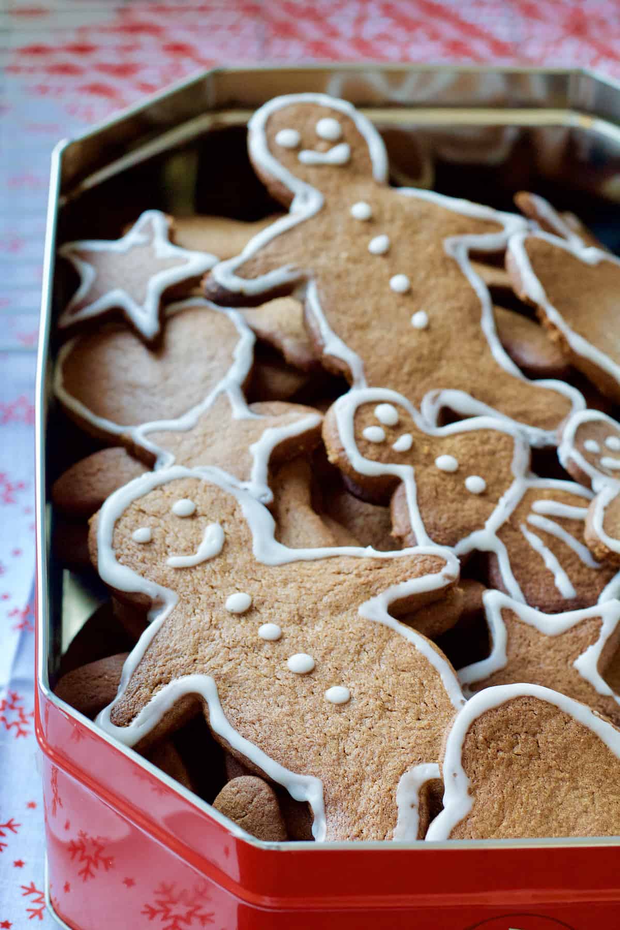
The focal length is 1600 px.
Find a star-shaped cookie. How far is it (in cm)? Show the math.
Position in the image: (131, 274)
Edge pixels: (60, 314), (213, 255)
Size in the image = √((213 − 60)² + (314 − 255)²) = 164 px
Real size ≈ 4.7 cm
Distance from the camera = focal length × real size / size in the image = 1600 × 4.7 / 164 = 45.9 cm
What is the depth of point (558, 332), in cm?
44.0
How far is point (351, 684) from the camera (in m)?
0.36
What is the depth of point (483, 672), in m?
0.38
